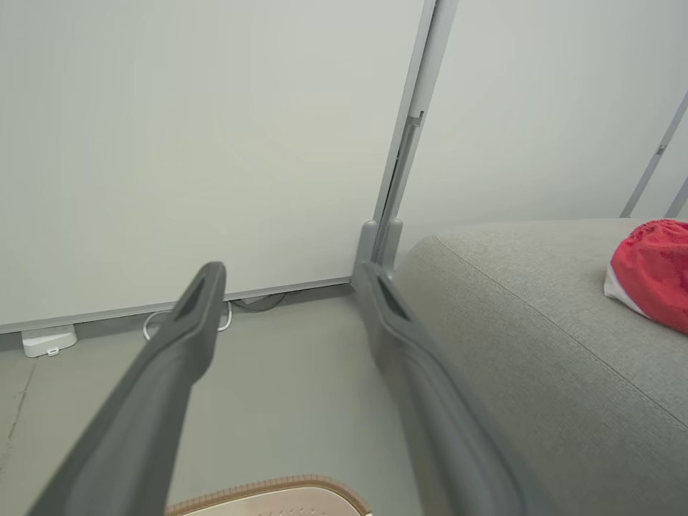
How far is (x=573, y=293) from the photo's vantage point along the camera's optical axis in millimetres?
462

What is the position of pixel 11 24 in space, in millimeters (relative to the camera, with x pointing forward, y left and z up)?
(388, 446, 316)

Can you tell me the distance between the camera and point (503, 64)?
80.8 cm

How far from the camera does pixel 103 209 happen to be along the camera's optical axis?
0.56 metres

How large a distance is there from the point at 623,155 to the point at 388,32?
1.03 m

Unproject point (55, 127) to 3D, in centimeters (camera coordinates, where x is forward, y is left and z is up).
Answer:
(47.0, 44.1, 20.1)

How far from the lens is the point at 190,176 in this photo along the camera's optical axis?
1.999ft

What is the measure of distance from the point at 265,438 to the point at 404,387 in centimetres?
60.9

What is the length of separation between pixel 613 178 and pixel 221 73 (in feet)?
4.41

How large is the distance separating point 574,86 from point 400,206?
0.56 meters

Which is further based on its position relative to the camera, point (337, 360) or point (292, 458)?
point (337, 360)

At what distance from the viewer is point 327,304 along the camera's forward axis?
0.94 meters

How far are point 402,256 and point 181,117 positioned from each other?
0.66m

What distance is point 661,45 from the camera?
1.02 meters

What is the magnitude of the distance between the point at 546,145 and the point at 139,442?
119.3 cm

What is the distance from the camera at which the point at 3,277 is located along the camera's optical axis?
1.758 ft

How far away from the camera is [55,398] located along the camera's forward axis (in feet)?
1.83

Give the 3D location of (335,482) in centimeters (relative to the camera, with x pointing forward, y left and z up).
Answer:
(39.9, 1.0, -25.5)

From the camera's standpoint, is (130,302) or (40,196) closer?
(40,196)

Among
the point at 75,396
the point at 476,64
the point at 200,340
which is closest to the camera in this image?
the point at 200,340

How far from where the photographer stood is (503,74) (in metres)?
0.82

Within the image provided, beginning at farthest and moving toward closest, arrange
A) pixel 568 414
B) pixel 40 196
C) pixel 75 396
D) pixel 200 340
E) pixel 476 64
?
pixel 476 64 > pixel 75 396 > pixel 40 196 > pixel 568 414 > pixel 200 340
